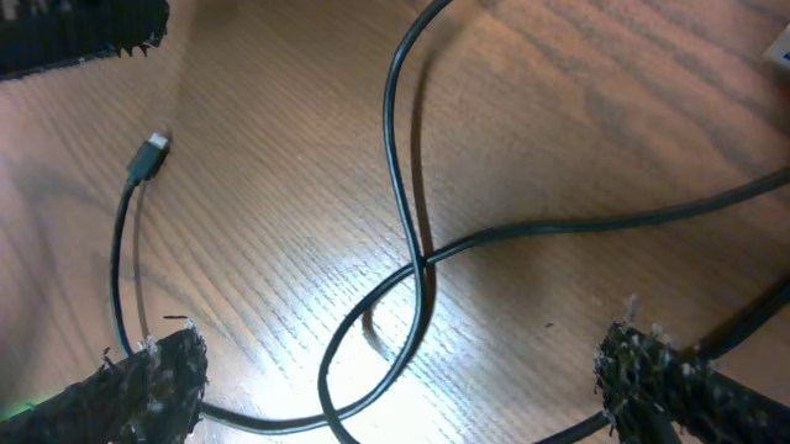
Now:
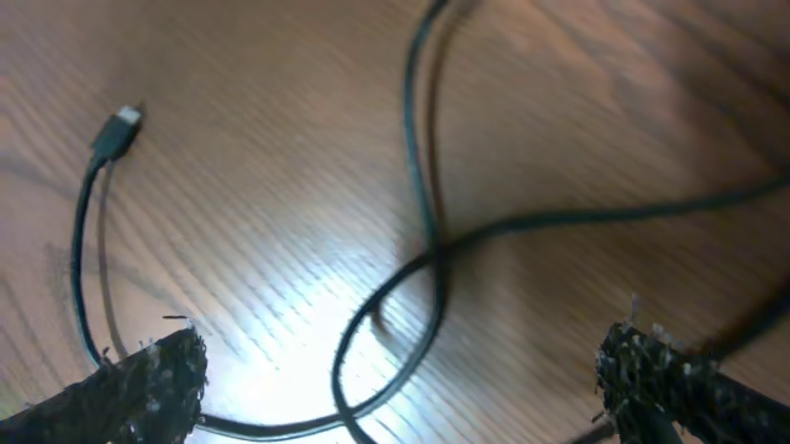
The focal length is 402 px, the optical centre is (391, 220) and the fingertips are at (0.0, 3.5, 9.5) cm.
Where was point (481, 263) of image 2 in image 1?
[461, 272]
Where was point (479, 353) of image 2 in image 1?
[461, 358]
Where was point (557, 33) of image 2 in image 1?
[532, 52]
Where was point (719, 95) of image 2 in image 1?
[690, 106]
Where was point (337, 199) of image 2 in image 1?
[333, 212]
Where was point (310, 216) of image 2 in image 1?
[309, 228]
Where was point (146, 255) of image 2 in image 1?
[172, 264]
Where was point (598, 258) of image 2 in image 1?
[573, 267]
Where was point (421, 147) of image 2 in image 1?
[406, 163]
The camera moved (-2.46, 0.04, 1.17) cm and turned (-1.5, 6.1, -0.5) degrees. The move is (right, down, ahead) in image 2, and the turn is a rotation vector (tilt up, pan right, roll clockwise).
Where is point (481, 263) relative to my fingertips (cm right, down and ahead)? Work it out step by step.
Match in image 1: (461, 272)
Lens distortion: small
Without the rotation = (461, 272) rotated by (1.5, -6.1, 0.5) degrees = (417, 261)
Shift in x = 417 − 481 = -64 px
Pixels from centre = 417 − 391 = 26 px
Depth = (focal length × move right − pixels from centre × move ahead) / shift = (402 × (-2.46) − 26 × 1.17) / (-64) = (-988.92 − 30.42) / (-64) = -1019.34 / (-64) = 15.9 cm
Right of the camera = (x − centre x) × depth / focal length = (481 − 391) × 15.9 / 402 = 3.6 cm
Down from the camera = (y − centre y) × depth / focal length = (263 − 220) × 15.9 / 402 = 1.7 cm
Offset = (right, down, depth) − fingertips = (3.6, 1.7, 15.9) − (0.0, 3.5, 9.5) = (3.6, -1.8, 6.4) cm
Would the fingertips close on that exact spot? no
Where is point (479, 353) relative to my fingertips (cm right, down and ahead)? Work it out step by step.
Match in image 1: (461, 358)
Lens distortion: small
Without the rotation = (461, 358) rotated by (1.5, -6.1, 0.5) degrees = (416, 345)
Shift in x = 416 − 479 = -63 px
Pixels from centre = 416 − 391 = 25 px
Depth = (focal length × move right − pixels from centre × move ahead) / shift = (402 × (-2.46) − 25 × 1.17) / (-63) = (-988.92 − 29.25) / (-63) = -1018.17 / (-63) = 16.2 cm
Right of the camera = (x − centre x) × depth / focal length = (479 − 391) × 16.2 / 402 = 3.5 cm
Down from the camera = (y − centre y) × depth / focal length = (353 − 220) × 16.2 / 402 = 5.4 cm
Offset = (right, down, depth) − fingertips = (3.5, 5.4, 16.2) − (0.0, 3.5, 9.5) = (3.5, 1.9, 6.7) cm
Would the fingertips close on that exact spot? no
